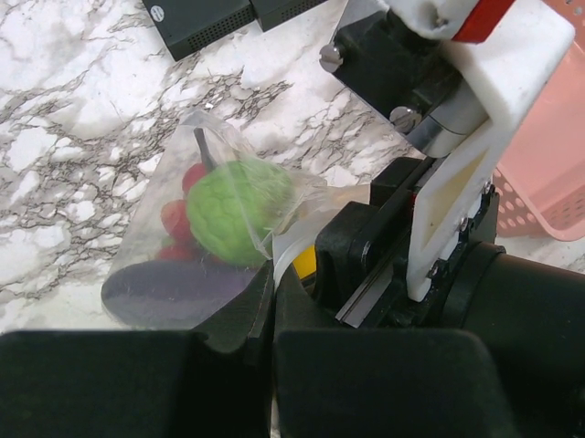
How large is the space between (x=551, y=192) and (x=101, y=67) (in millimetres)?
496

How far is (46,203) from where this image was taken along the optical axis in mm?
377

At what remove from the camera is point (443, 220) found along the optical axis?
0.325 feet

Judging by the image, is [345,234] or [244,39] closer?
[345,234]

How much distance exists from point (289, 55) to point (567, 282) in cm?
36.3

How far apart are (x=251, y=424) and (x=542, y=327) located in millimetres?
75

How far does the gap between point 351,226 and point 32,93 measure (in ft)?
1.48

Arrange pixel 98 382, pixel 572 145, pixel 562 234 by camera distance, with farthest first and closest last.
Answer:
pixel 572 145, pixel 562 234, pixel 98 382

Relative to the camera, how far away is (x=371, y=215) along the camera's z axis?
0.11 metres

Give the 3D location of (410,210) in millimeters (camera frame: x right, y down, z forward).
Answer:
(37, -4, 114)

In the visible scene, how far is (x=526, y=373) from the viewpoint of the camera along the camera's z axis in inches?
3.47

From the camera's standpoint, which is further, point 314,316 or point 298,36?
point 298,36

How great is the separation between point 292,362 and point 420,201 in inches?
3.20

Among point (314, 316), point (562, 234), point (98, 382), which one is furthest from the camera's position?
point (562, 234)

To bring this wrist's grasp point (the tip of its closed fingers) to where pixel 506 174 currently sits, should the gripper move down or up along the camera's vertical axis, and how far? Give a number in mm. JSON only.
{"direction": "up", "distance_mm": 57}

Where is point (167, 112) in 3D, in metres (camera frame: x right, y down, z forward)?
(-0.138, -0.120, 0.386)

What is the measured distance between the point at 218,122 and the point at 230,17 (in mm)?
112

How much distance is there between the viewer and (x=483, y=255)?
11.0 centimetres

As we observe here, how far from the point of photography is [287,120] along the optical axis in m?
0.38

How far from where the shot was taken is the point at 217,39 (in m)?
0.39

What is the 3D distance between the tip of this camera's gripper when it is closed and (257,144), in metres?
0.25

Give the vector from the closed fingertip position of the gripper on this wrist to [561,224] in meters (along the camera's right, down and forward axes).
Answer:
(0.227, -0.018, 0.144)

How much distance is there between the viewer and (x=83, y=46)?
40.2cm

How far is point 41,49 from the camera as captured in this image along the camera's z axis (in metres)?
0.40

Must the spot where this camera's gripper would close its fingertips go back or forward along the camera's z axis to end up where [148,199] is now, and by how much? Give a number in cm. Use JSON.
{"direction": "forward", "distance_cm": 21.8}

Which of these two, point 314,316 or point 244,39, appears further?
point 244,39

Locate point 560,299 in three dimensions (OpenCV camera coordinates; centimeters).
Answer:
(6.9, 2.0, 9.2)
